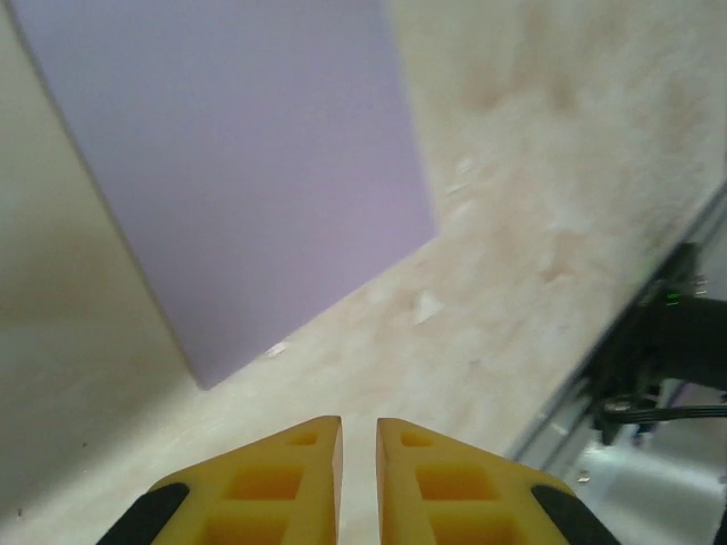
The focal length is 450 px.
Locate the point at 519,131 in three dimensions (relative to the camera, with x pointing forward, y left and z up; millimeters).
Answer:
(195, -72, 64)

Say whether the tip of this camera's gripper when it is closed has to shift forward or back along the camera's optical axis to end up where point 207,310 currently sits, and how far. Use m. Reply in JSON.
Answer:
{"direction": "forward", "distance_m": 0.020}

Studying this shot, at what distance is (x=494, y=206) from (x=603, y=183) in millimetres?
114

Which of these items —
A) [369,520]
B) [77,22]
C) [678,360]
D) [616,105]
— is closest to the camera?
[77,22]

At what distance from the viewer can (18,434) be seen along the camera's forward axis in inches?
3.56

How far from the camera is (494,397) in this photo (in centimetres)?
21.1

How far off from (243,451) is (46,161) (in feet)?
0.23

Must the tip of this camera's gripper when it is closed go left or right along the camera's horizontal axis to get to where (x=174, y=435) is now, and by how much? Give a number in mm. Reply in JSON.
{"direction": "left", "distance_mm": 47}

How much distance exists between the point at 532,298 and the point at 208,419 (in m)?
0.17

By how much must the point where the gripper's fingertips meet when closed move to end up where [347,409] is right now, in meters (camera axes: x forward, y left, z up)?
(0.056, 0.004, -0.010)

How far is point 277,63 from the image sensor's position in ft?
0.38

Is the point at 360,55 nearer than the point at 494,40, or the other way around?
the point at 360,55

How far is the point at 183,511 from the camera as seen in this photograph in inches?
2.28

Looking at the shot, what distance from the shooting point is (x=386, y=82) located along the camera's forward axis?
14.2cm

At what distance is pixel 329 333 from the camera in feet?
0.46

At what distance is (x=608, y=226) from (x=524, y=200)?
0.338ft

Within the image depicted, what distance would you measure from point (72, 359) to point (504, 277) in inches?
6.65

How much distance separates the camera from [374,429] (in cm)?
15.9

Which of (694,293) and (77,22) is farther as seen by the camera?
(694,293)

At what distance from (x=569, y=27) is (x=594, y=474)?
0.28 m

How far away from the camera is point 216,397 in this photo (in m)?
0.12

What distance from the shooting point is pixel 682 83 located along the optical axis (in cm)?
32.9

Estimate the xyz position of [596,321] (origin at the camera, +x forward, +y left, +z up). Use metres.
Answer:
(0.282, -0.153, -0.029)

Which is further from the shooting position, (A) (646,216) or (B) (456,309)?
(A) (646,216)

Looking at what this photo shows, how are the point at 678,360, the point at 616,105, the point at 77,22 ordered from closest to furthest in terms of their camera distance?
the point at 77,22 < the point at 616,105 < the point at 678,360

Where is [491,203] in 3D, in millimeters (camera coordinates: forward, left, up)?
(189, -57, 31)

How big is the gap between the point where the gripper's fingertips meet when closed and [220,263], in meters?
0.06
